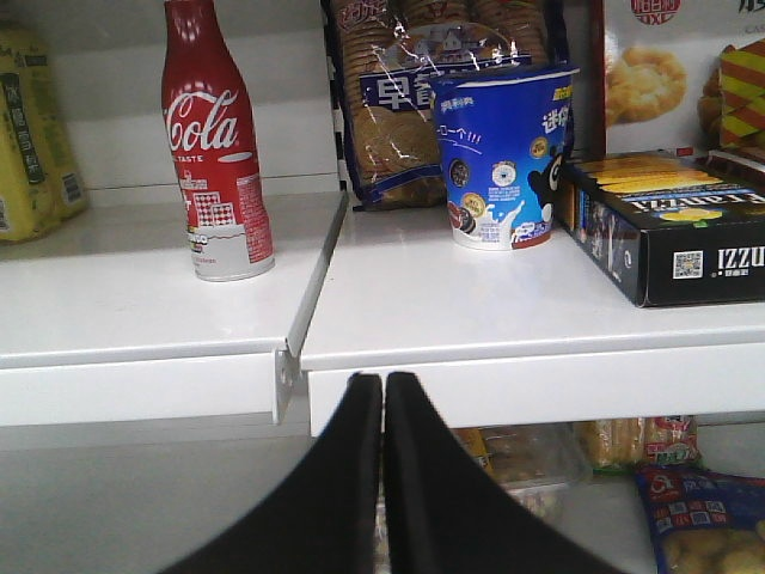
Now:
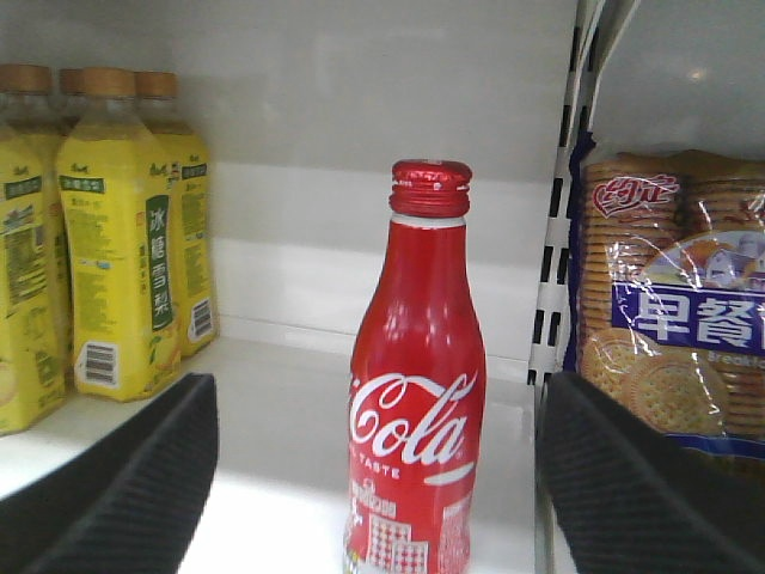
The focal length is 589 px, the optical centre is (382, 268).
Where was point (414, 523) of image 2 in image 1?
[219, 190]
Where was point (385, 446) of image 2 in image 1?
[189, 143]
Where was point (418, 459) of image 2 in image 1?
[211, 146]
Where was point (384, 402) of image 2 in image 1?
[182, 113]
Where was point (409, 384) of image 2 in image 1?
[194, 97]
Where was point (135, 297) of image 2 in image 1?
[9, 154]
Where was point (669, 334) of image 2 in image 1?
[400, 104]
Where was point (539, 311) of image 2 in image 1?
[337, 133]
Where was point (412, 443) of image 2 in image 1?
[205, 135]
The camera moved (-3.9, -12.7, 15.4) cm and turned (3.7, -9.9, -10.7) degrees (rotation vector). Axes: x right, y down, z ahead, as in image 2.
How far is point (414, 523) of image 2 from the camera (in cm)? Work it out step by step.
Match in image 1: (219, 190)
Lens distortion: small
Corrected for the turn = (219, 190) rotated by (-3.7, 9.9, 10.7) degrees = (338, 212)
Parallax in y = 212 - 523 = -311 px
Pixels from centre = 212 - 268 = -56 px
Depth = (focal length × move down - pixels from centre × move ahead) / parallax = (589 × (-12.7) - (-56) × 15.4) / (-311) = (-7480.3 - (-862.4)) / (-311) = -6617.9 / (-311) = 21.3 cm
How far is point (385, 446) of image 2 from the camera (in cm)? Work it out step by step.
Match in image 1: (189, 143)
Lens distortion: small
Corrected for the turn = (189, 143) rotated by (-3.7, 9.9, 10.7) degrees = (319, 163)
Parallax in y = 163 - 446 = -283 px
Pixels from centre = 163 - 268 = -105 px
Depth = (focal length × move down - pixels from centre × move ahead) / parallax = (589 × (-12.7) - (-105) × 15.4) / (-283) = (-7480.3 - (-1617)) / (-283) = -5863.3 / (-283) = 20.7 cm
